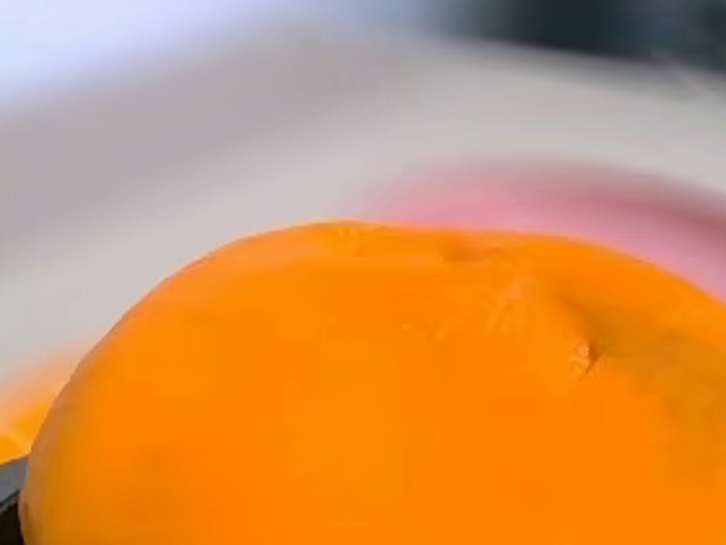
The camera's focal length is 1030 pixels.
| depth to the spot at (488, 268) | 0.080 meters. |
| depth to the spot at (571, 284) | 0.079 meters. |
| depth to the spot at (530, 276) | 0.079 meters. |
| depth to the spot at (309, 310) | 0.073 meters. |
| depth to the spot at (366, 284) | 0.076 meters. |
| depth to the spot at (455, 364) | 0.070 meters. |
